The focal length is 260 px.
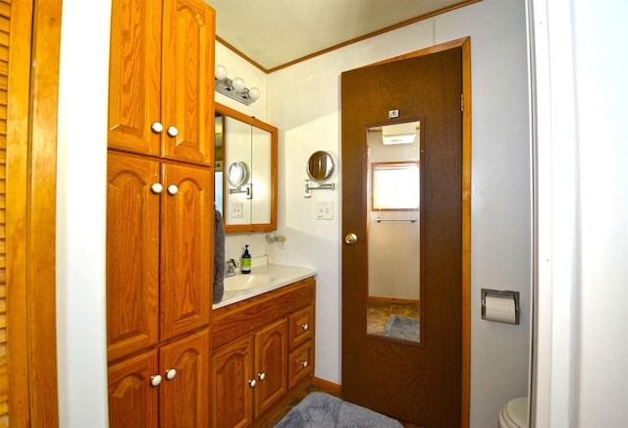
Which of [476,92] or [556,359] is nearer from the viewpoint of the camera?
[556,359]

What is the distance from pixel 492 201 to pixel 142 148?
1651 mm

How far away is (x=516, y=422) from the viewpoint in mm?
994

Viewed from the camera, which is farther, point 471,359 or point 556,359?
point 471,359

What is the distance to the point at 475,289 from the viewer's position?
1431 mm

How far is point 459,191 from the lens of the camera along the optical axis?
4.83 ft

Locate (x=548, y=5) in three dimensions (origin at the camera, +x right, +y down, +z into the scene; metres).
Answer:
(0.43, -0.38, 0.47)

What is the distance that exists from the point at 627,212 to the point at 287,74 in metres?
2.20

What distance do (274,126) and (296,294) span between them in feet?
4.55

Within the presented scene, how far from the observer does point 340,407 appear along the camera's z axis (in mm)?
1515

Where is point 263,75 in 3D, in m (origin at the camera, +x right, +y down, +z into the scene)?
(-0.44, -1.20, 2.21)

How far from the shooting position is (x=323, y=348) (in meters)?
1.92

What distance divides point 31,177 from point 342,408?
174 centimetres

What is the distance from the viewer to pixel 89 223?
0.50 metres

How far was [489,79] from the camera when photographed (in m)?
1.41

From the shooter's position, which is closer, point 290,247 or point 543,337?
point 543,337

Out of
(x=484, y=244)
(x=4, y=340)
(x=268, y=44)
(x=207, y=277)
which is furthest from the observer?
(x=268, y=44)

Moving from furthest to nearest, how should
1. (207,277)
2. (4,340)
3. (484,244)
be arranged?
(484,244) → (207,277) → (4,340)

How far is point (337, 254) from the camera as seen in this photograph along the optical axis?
189 centimetres

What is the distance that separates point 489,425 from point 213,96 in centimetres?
218

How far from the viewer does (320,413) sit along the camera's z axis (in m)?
1.47

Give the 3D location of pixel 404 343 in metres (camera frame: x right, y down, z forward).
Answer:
(0.57, 0.81, 1.60)

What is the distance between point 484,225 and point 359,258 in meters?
0.75
